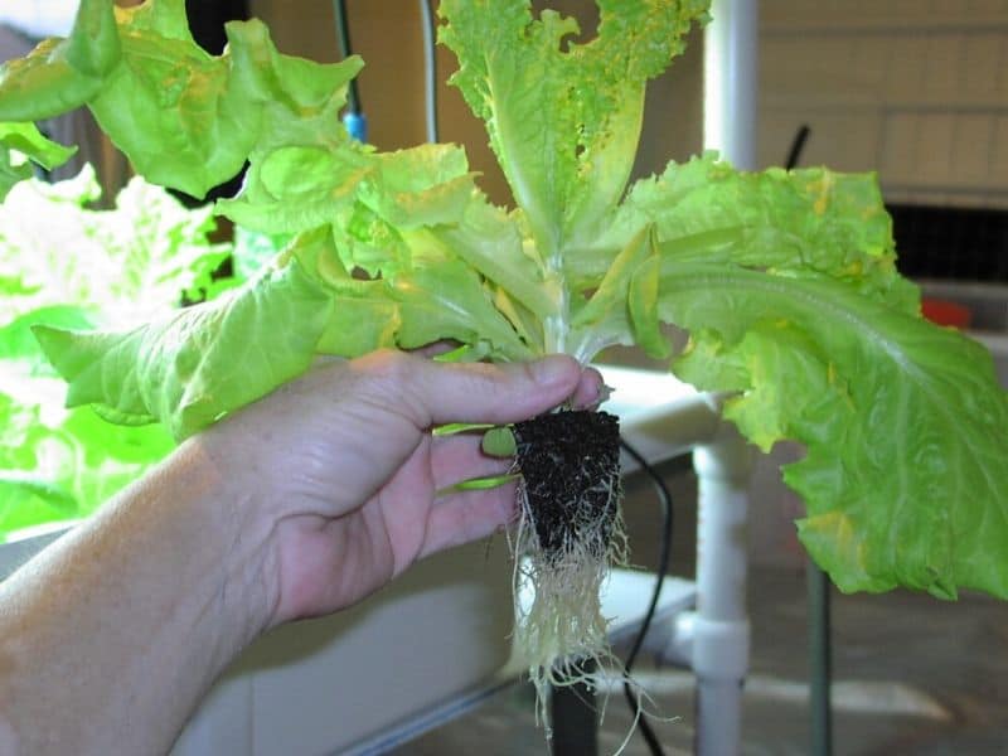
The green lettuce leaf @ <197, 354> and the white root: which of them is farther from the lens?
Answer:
white root
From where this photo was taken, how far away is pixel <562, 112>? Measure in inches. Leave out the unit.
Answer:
20.1
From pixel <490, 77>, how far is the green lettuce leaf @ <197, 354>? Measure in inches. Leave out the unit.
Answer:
4.7
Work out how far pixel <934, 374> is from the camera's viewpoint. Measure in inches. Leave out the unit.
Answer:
20.3
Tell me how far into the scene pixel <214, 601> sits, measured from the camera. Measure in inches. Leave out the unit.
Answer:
19.1
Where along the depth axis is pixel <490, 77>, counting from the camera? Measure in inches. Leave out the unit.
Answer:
19.7
